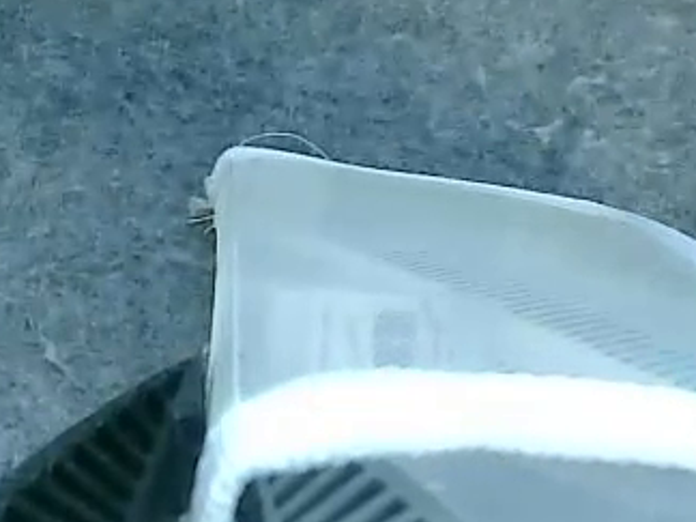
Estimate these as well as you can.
camera to the surface at (430, 91) distance pls
No need to be exact. Spell it out.
two hundred ninety-six millimetres
camera to the surface at (626, 233) distance pls
No need to be exact. Spell it out.
two hundred ninety-four millimetres
camera to the surface at (323, 138) distance pls
No need to be exact. Spell it out.
two hundred ninety-two millimetres
